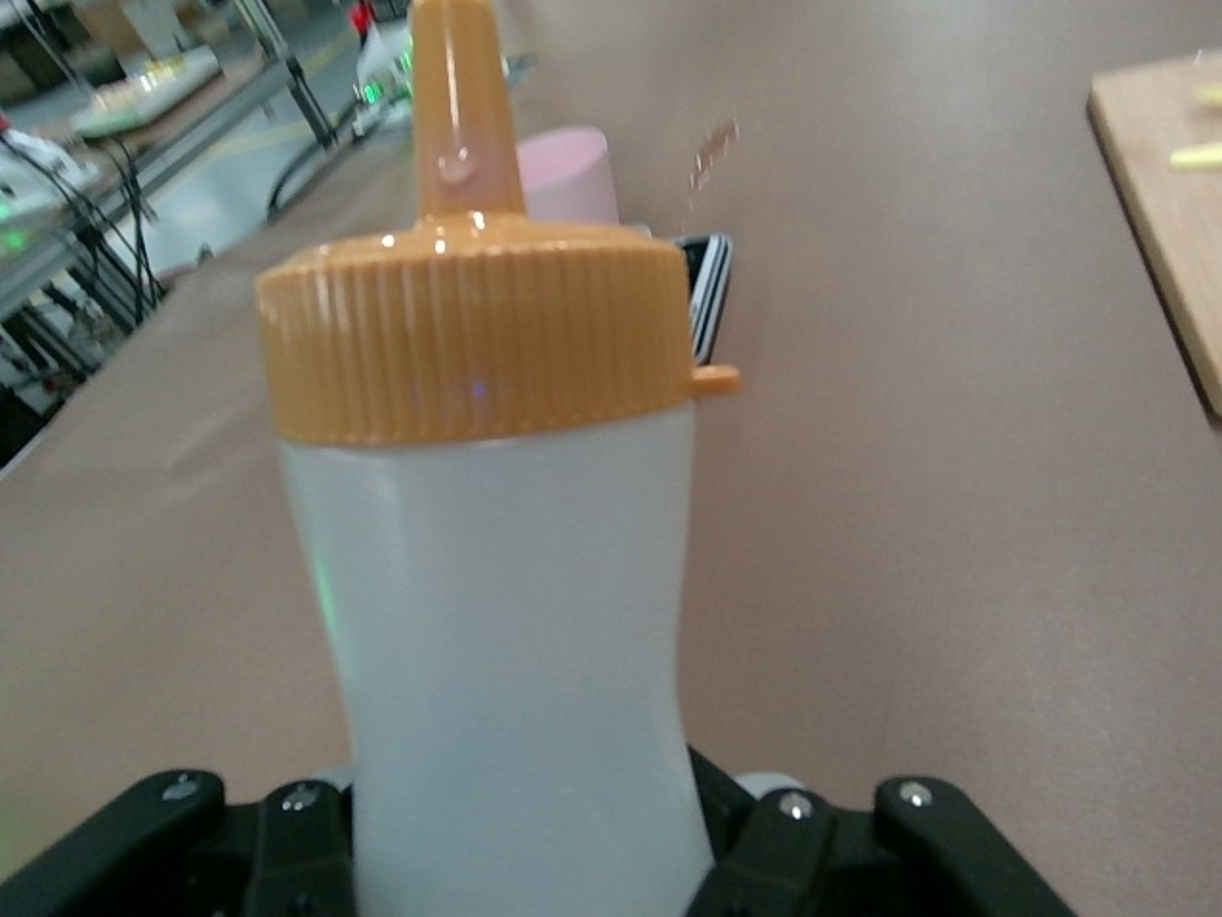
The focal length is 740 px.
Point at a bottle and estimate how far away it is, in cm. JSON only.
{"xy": [485, 383], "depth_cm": 9.4}
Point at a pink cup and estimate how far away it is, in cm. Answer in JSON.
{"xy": [562, 163], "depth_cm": 44.1}
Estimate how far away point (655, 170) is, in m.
0.663
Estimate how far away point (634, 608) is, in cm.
10.8
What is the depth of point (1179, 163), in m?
0.423
